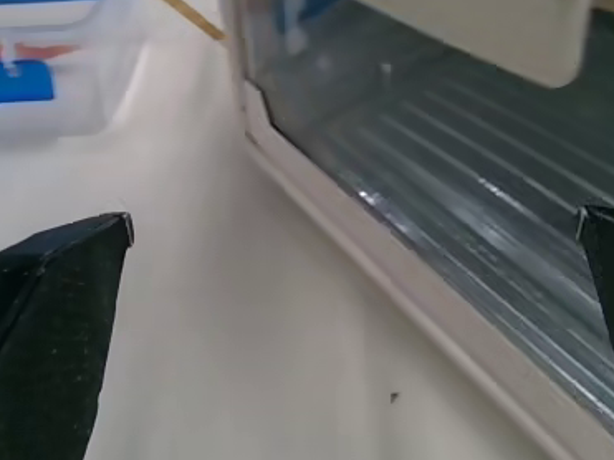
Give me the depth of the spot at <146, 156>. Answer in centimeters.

35.0 cm

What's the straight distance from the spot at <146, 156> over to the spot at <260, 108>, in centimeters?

9.3 cm

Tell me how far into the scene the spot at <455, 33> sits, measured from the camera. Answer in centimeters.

12.4 cm

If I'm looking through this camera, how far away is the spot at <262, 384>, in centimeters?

23.7 cm

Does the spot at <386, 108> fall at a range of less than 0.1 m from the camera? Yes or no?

no

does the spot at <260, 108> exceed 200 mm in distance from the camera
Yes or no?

yes

